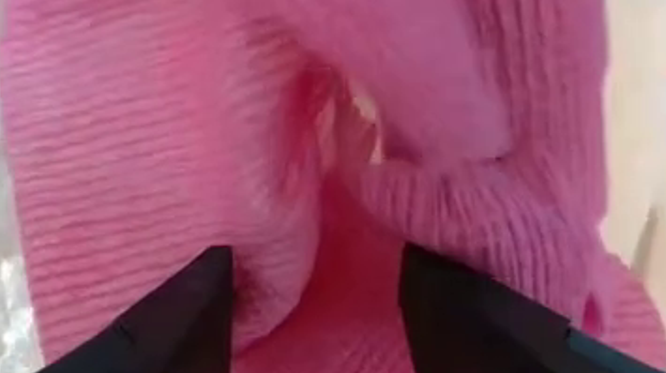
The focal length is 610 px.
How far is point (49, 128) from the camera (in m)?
0.12
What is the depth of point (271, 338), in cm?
10.8
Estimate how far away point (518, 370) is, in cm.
6.4
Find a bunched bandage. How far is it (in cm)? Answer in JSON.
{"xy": [259, 109], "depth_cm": 10.7}
